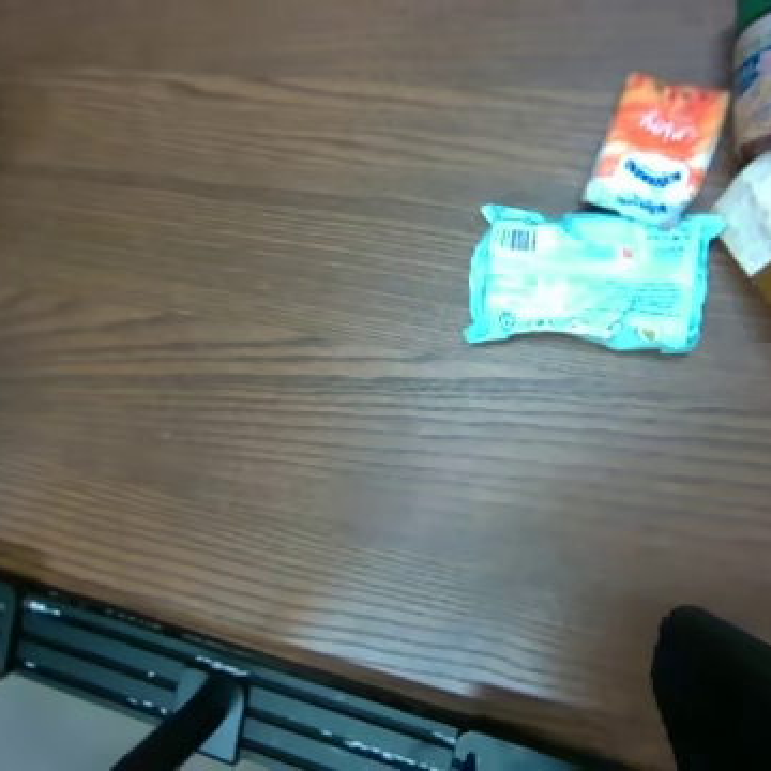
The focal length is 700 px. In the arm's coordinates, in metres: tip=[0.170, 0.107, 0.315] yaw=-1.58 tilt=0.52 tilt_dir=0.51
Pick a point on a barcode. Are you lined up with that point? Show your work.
Barcode: pixel (515, 238)
Going straight down, the gripper lands at: (480, 454)
Offset right in the image ≈ 0.020 m
Offset up in the image ≈ 0.120 m
Image right, in the arm's axes = (cos(yaw), sin(yaw)) = (cos(-1.58), sin(-1.58)) = (-0.009, -1.000)
Image up, in the arm's axes = (-sin(yaw), cos(yaw)) = (1.000, -0.009)
Move = offset right × image right + offset up × image up = 0.020 × (-0.009, -1.000) + 0.120 × (1.000, -0.009) = (0.120, -0.021) m
Goal = tip + move = (0.170, 0.107) + (0.120, -0.021) = (0.290, 0.086) m
Distance to move = √(0.120² + (-0.021)²) = 0.122 m
Lined up (within 0.02 m)? 0.122 ≥ 0.02, so no
